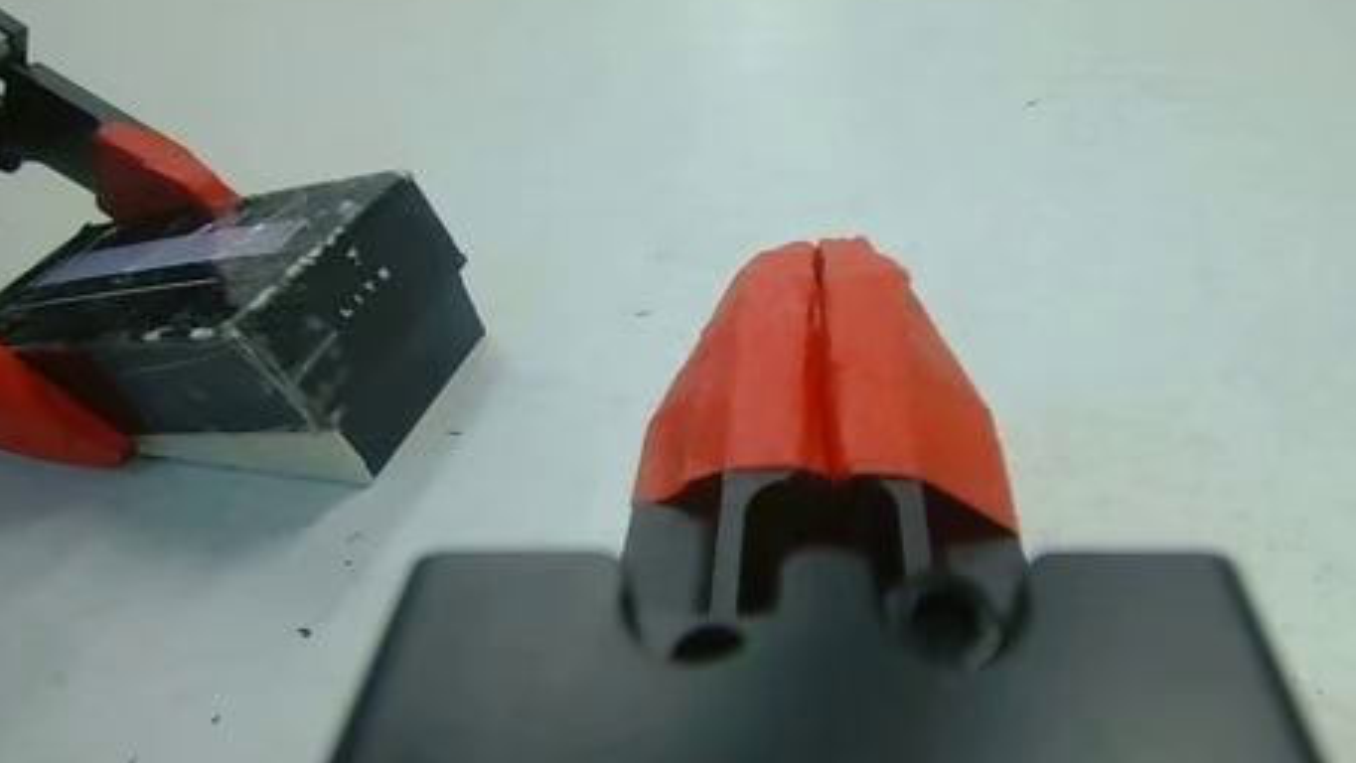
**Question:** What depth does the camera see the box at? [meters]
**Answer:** Approximately 0.16 m.

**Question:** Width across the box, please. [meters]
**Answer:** Approximately 0.05 m.

